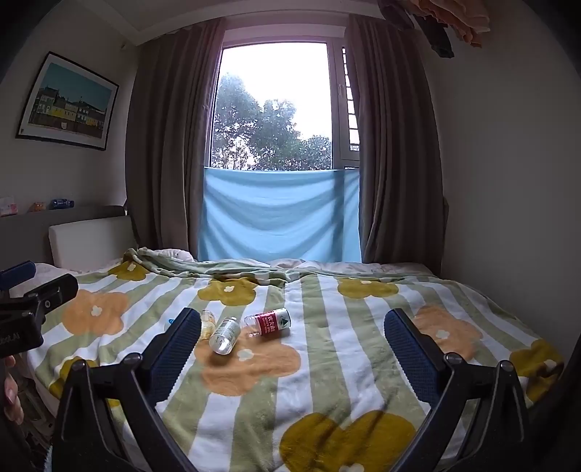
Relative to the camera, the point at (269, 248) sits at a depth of 1.5 meters.
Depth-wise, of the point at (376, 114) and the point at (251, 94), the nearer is the point at (376, 114).
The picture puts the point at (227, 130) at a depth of 1.4 meters.
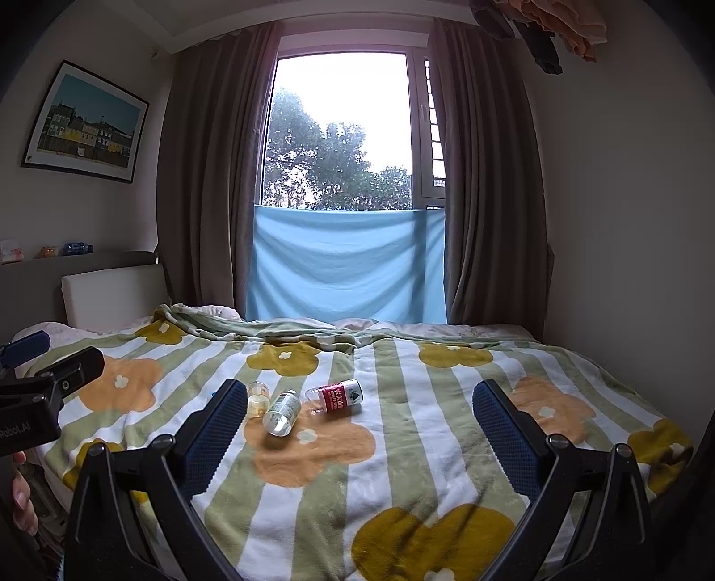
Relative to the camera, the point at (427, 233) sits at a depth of 1.4 meters.
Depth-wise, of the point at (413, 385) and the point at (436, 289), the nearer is the point at (413, 385).
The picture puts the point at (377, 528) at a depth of 0.3 meters.
